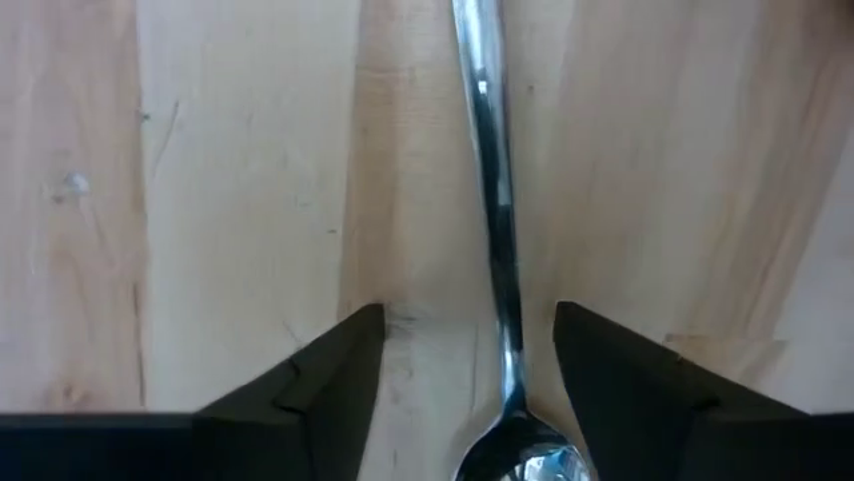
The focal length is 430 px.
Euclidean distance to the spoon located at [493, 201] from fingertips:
3.1 cm
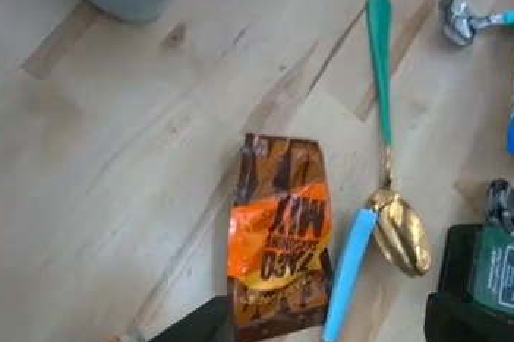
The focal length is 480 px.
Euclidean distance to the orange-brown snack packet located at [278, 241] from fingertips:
16.3 cm
